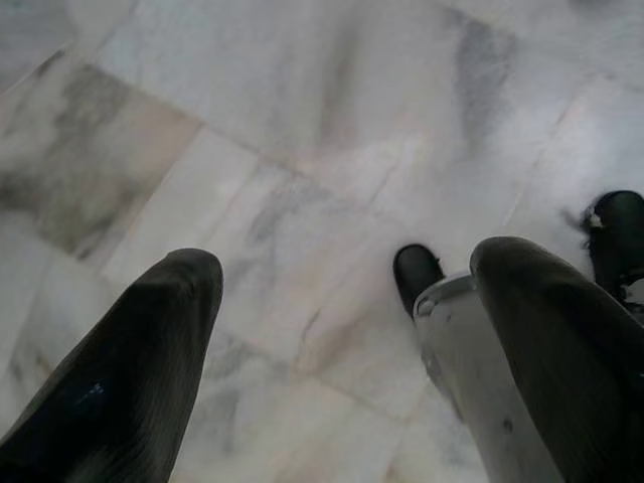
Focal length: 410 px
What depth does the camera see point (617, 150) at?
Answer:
Roughly 57.6 centimeters.
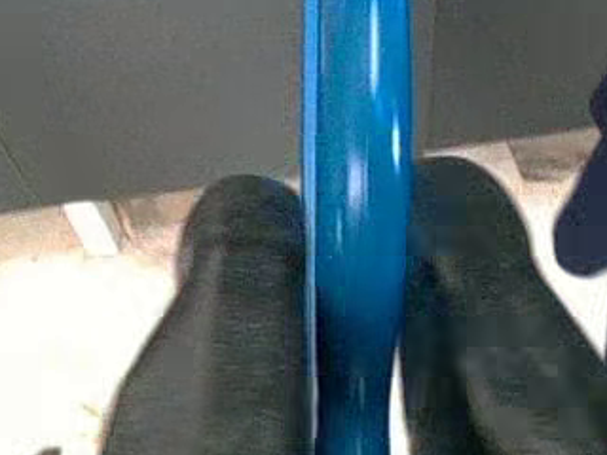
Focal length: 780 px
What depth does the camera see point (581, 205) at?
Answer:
Roughly 36.8 centimeters.
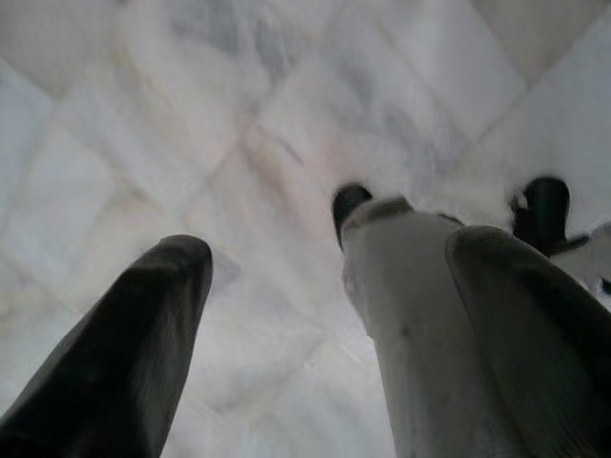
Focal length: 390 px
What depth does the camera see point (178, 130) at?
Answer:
Roughly 61.1 centimeters.
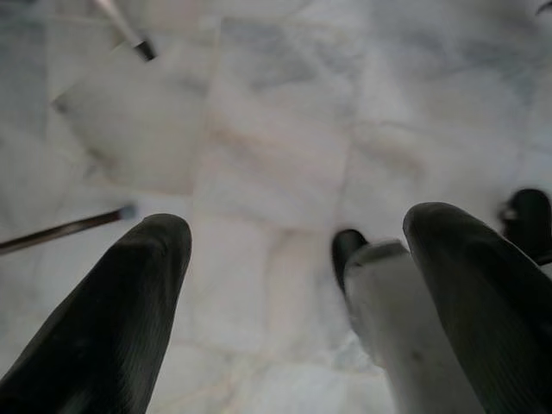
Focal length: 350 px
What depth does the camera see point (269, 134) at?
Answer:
Roughly 62.3 centimeters.
